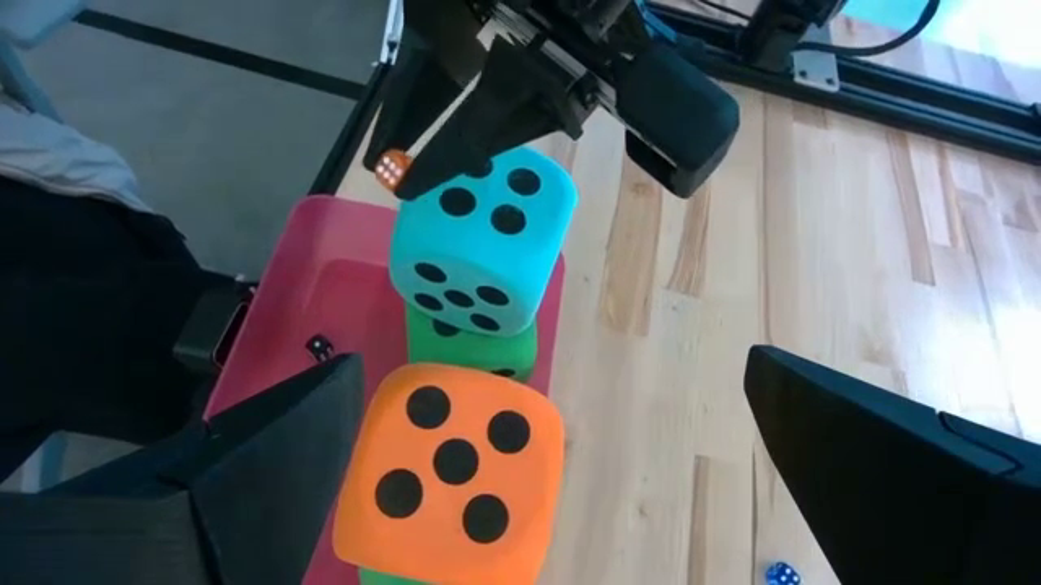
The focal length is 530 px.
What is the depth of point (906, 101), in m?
0.576
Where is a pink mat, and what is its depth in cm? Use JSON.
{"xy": [334, 325], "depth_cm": 38.0}
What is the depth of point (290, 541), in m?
0.079
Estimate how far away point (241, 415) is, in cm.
7.6
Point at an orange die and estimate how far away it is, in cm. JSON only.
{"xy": [449, 465], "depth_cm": 19.7}
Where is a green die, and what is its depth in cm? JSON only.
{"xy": [472, 348], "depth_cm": 30.6}
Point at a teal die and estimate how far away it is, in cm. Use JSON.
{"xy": [483, 238], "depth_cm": 24.6}
